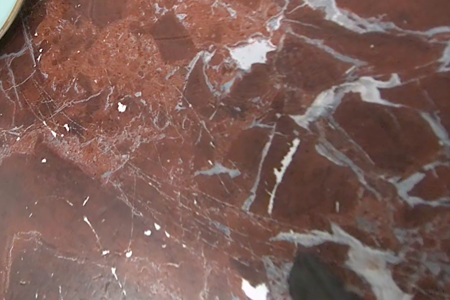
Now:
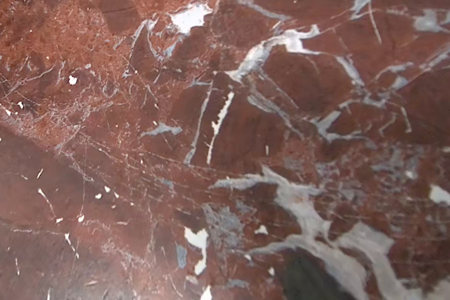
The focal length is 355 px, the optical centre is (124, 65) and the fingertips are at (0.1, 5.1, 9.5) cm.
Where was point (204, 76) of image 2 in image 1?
[266, 117]
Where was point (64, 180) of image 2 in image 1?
[111, 211]
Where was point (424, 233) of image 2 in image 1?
out of view
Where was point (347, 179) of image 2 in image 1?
[432, 250]
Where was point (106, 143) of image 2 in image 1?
[156, 178]
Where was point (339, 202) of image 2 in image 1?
[422, 275]
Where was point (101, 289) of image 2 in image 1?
out of view
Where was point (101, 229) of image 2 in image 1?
[150, 268]
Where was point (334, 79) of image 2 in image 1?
[418, 137]
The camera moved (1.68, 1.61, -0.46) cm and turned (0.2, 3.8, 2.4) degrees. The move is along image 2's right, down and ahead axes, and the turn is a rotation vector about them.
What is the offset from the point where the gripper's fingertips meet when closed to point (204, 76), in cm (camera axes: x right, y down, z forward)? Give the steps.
Match in image 1: (266, 117)
Lens distortion: small
Without the rotation = (266, 117) rotated by (-0.2, -3.8, -2.4) degrees = (241, 112)
Disparity in x = 241 − 204 = 37 px
Pixels from centre = 241 − 124 = 117 px
Depth = (focal length × move right − pixels from centre × move ahead) / disparity = (355 × 1.68 − 117 × (-0.46)) / 37 = (596.4 − (-53.82)) / 37 = 650.22 / 37 = 17.6 cm
Right of the camera = (x − centre x) × depth / focal length = (204 − 124) × 17.6 / 355 = 4.0 cm
Down from the camera = (y − centre y) × depth / focal length = (76 − 65) × 17.6 / 355 = 0.5 cm
From the fingertips = (right, down, depth) − fingertips = (4.0, 0.5, 17.6) − (0.1, 5.1, 9.5) = (3.9, -4.6, 8.1) cm
Between the fingers? no
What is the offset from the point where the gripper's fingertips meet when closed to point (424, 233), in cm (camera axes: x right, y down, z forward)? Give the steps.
Match in image 1: out of view, so can't triangulate
Estimated depth ≈ 12.1 cm
Right of the camera ≈ 10.3 cm
Down from the camera ≈ 5.4 cm
From the fingertips = (right, down, depth) − fingertips = (10.3, 5.4, 12.1) − (0.1, 5.1, 9.5) = (10.2, 0.3, 2.6) cm
Between the fingers? no
